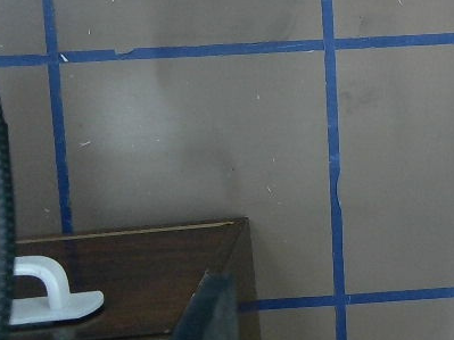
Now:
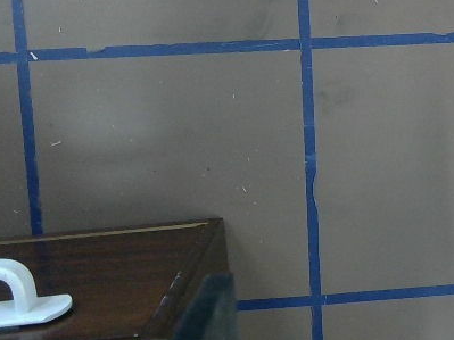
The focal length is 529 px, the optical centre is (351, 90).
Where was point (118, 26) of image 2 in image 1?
[146, 28]
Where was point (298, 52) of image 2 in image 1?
[322, 53]
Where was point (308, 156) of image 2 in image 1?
[332, 156]
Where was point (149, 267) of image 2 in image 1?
[177, 265]
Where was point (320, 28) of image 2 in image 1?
[344, 29]
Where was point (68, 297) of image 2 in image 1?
[100, 294]
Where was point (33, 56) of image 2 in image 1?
[63, 58]
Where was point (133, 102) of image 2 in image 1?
[160, 103]
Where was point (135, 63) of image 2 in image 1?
[162, 64]
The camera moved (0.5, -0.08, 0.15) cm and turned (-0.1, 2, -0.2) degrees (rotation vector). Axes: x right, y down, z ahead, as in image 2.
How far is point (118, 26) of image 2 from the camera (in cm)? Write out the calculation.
Same point in image 1: (146, 28)
Lens distortion: small
With the camera's turn undone = (146, 28) rotated by (0.1, -2, 0.2) degrees = (125, 25)
Parallax in x = 125 - 118 = 7 px, too small to triangulate
Depth ≈ 45.9 cm
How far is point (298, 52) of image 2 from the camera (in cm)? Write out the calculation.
Same point in image 1: (322, 53)
Lens distortion: small
With the camera's turn undone = (322, 53) rotated by (0.1, -2, 0.2) degrees = (304, 52)
Parallax in x = 304 - 298 = 6 px, too small to triangulate
Depth ≈ 47.3 cm
